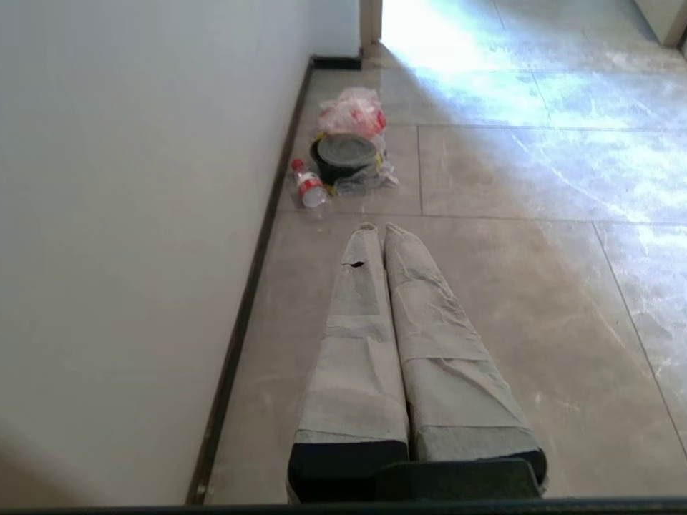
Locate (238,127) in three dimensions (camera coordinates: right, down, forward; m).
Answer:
(-0.196, -0.242, 0.876)

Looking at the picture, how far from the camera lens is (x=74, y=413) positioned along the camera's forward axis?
0.42 m

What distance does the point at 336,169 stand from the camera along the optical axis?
1165mm

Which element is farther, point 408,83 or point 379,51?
point 379,51

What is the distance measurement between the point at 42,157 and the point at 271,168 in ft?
2.60

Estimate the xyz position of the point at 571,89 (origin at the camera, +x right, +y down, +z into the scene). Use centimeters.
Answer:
(75.2, -55.4, 154.8)

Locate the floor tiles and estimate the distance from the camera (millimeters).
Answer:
(455, 43), 1825 millimeters

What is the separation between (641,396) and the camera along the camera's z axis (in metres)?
0.81

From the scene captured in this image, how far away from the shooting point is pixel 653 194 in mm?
1174

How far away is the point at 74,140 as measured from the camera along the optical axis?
409 millimetres

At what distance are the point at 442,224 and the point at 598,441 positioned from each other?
21.83 inches

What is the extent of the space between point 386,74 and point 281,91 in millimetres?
570

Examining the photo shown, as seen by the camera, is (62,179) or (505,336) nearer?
(62,179)

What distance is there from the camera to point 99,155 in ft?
1.47

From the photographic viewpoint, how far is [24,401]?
1.185ft

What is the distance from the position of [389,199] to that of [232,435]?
0.68 meters

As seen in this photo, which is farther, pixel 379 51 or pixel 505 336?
pixel 379 51

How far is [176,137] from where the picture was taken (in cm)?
61.1
